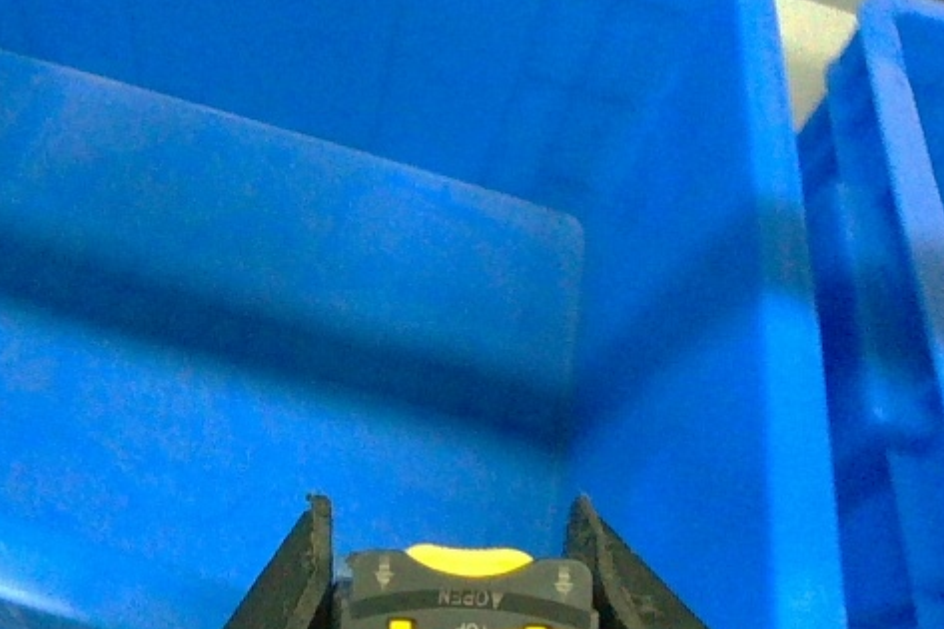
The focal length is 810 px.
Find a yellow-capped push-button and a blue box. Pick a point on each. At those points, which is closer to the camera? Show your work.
Yellow-capped push-button: pixel (472, 564), depth: about 9.1 cm
Blue box: pixel (899, 146), depth: about 27.0 cm
Comparison: 9.1 < 27.0
Closer: yellow-capped push-button
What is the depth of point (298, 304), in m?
0.392
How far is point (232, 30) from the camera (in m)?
0.405
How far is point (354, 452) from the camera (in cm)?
35.1
